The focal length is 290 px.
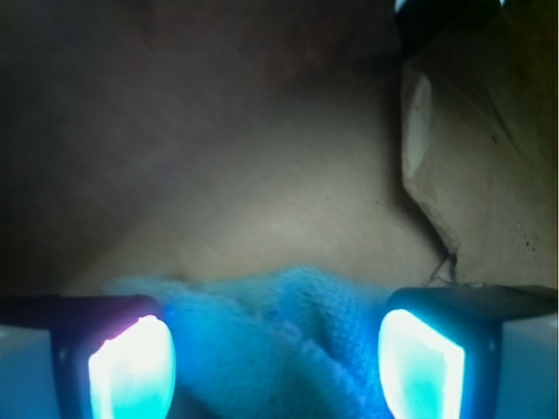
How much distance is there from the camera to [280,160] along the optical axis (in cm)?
9.0

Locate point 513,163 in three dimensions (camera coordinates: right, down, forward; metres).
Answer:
(0.084, -0.017, 0.091)

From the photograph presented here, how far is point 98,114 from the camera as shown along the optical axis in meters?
0.065

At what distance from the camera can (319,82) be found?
9.3 centimetres

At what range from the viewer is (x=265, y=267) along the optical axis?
8.6 centimetres

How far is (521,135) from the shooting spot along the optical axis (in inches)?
3.56

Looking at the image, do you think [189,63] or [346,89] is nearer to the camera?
[189,63]

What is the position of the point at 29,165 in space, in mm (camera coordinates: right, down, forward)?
(-53, -11, 61)

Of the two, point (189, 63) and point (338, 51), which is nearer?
point (189, 63)

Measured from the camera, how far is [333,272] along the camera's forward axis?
86 mm

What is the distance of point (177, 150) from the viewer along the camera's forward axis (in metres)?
0.081

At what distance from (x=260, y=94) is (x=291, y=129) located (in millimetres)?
14

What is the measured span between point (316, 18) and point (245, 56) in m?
0.025

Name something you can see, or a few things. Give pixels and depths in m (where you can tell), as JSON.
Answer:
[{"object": "blue cloth", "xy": [289, 340]}, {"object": "folded bag wall", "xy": [472, 149], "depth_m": 0.091}]

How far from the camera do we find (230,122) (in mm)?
85

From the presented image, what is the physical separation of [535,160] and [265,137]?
0.306ft

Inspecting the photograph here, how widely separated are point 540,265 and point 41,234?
0.492 feet
